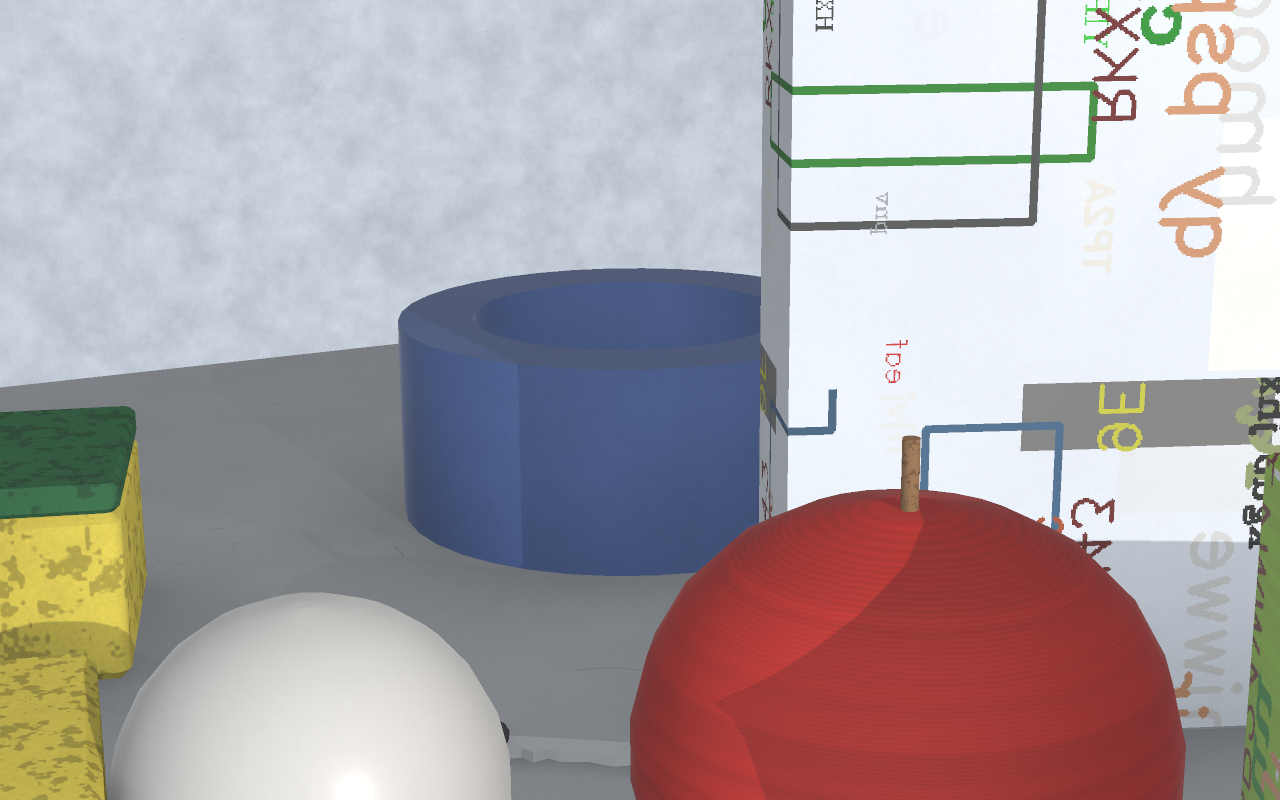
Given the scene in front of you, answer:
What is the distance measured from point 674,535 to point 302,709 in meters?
0.201

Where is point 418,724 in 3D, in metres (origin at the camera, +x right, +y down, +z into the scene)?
(-0.030, 0.044, 0.281)

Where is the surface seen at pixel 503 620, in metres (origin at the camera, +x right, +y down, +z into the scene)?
(-0.029, 0.047, 0.445)

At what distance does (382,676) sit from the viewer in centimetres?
28.3

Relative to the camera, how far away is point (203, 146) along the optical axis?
288.5 centimetres

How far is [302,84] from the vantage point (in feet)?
9.494

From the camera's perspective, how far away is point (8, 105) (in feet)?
9.236

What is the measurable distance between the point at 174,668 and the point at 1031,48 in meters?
0.174

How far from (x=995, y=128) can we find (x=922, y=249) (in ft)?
0.078

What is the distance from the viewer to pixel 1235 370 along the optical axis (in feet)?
1.214

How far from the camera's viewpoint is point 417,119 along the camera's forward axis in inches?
115.79

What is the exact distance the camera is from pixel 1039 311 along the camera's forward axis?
364 millimetres

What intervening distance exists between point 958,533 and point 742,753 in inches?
1.66

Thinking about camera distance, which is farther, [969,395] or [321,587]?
[321,587]

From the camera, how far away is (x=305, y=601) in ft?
0.964

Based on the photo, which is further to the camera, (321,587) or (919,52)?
(321,587)

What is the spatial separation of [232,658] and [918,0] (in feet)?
0.518

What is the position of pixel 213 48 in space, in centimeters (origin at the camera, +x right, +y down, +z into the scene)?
(-58.3, -48.0, 285.5)

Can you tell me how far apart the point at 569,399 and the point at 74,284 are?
255.5 cm

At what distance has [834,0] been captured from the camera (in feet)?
1.140

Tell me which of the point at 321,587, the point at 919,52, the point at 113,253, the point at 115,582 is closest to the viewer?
the point at 919,52

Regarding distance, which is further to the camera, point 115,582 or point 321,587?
point 321,587

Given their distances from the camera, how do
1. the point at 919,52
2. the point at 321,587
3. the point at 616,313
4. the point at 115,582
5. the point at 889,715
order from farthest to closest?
the point at 616,313 → the point at 321,587 → the point at 115,582 → the point at 919,52 → the point at 889,715
